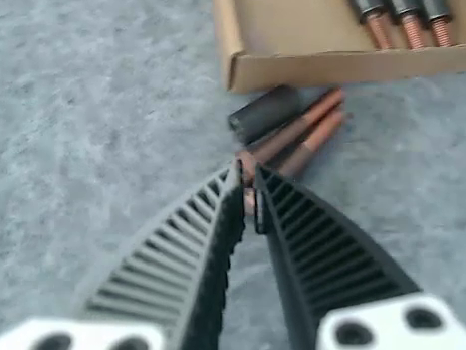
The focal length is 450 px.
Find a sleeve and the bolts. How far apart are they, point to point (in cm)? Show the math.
Sleeve: pixel (263, 110), depth ~ 22.7 cm
Bolts: pixel (319, 137), depth ~ 22.9 cm
Difference in the image plane ~ 3.1 cm
Depth difference = 22.9 - 22.7 = 0.2 cm
Distance = sqrt(difference in the image plane**2 + depth difference**2) = sqrt(3.1**2 + 0.2**2) = 3.1 cm
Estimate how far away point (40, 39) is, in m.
0.23
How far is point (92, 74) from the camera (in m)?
0.23
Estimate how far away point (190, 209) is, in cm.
11.1
